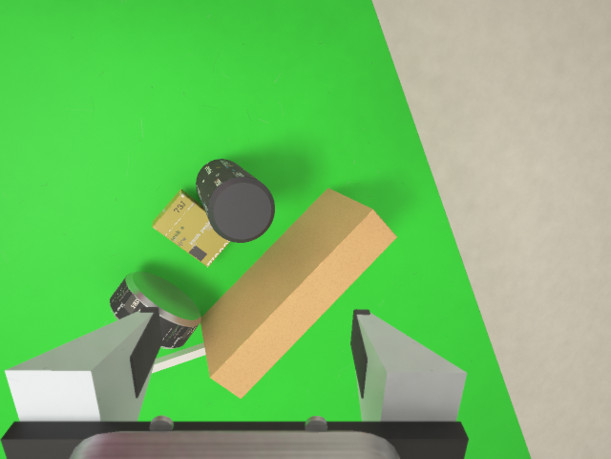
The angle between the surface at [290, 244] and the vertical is 0 deg.
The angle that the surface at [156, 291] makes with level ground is 90 deg.
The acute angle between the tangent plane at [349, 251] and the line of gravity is 90 deg.
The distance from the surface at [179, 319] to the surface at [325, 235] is 15.7 centimeters.
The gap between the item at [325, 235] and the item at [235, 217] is 6.4 centimeters.
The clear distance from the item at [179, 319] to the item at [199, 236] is 4.1 centimeters.
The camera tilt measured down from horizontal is 66 deg.
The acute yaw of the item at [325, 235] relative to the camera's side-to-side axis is 43 deg.
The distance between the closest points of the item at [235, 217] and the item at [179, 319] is 9.2 centimeters.
